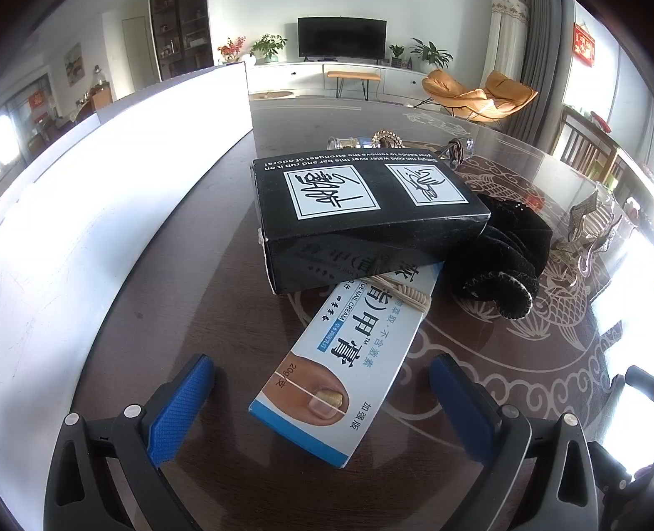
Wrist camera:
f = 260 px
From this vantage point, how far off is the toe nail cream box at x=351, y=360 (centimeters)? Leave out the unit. 9.7
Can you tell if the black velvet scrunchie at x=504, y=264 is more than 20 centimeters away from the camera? no
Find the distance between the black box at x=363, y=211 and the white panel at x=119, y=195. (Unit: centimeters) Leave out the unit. 13.3
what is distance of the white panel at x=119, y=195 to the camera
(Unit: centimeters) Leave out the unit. 10.7
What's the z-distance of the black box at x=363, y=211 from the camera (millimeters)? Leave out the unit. 105
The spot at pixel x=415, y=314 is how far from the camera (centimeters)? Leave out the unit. 11.2
